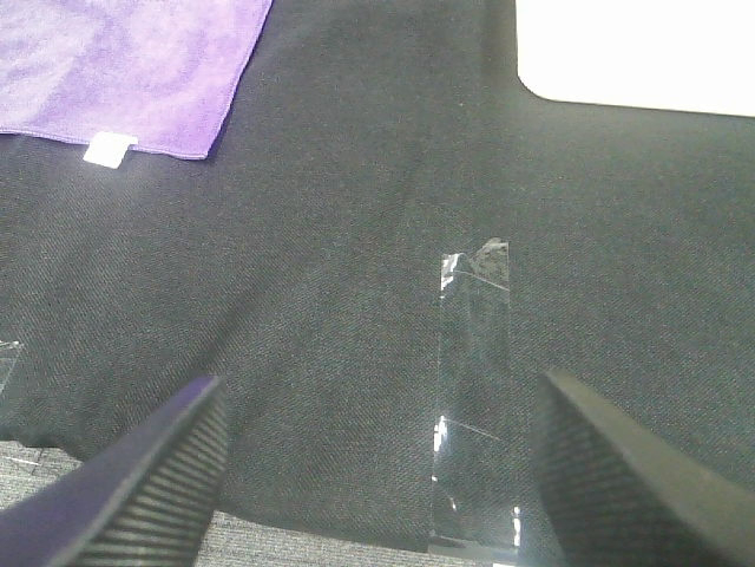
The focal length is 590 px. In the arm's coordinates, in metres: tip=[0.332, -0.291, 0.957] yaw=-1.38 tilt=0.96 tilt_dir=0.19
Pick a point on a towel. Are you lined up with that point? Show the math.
Towel: at (145, 70)
Where the gripper would land if it went straight down: (367, 562)
Gap right in the image ≈ -0.179 m
Gap up in the image ≈ 0.359 m
Image right, in the arm's axes = (cos(yaw), sin(yaw)) = (cos(-1.38), sin(-1.38)) = (0.190, -0.982)
Image up, in the arm's axes = (-sin(yaw), cos(yaw)) = (0.982, 0.190)
Move = gap right × image right + gap up × image up = -0.179 × (0.190, -0.982) + 0.359 × (0.982, 0.190) = (0.319, 0.244) m
Target = tip + move = (0.332, -0.291) + (0.319, 0.244) = (0.651, -0.047) m
Distance to move = √(0.319² + 0.244²) = 0.402 m
Lined up (within 0.02 m)? 0.402 ≥ 0.02, so no
